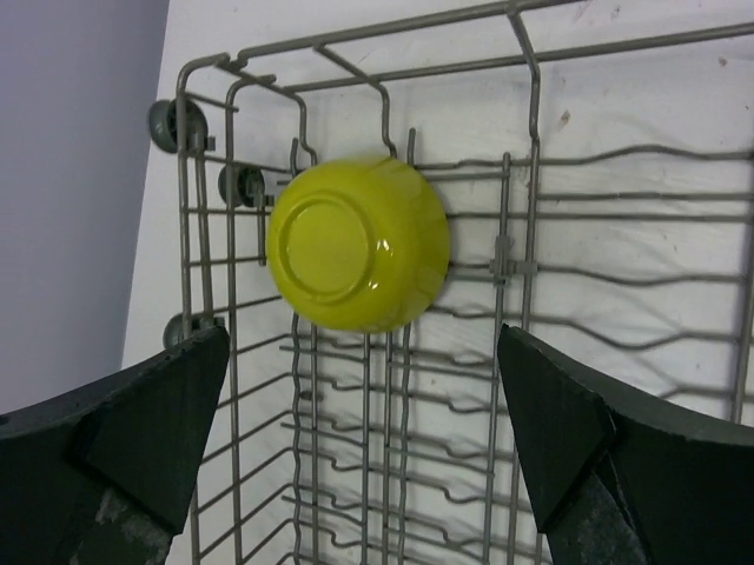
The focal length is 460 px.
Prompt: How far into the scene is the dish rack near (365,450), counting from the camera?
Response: 12.1 inches.

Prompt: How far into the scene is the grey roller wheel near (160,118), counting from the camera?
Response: 9.4 inches.

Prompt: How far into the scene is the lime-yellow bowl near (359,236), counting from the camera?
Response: 9.1 inches.

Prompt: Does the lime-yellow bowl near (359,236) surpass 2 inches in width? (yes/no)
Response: Yes.

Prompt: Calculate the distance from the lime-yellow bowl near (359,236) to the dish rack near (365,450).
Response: 6.1 inches.

